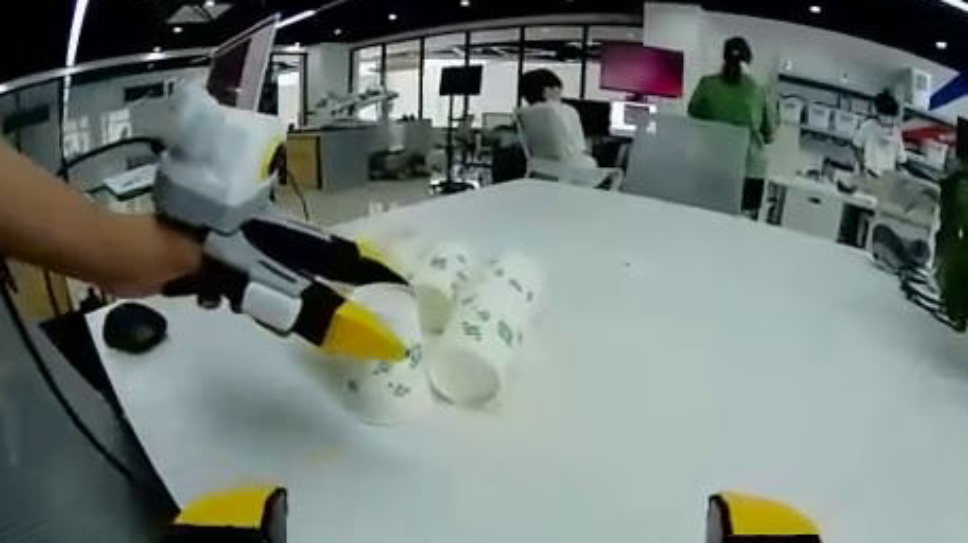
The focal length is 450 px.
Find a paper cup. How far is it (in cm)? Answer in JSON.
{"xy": [478, 346], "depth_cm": 30.9}
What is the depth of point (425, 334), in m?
0.43
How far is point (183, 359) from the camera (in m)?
0.35
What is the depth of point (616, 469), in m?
0.27
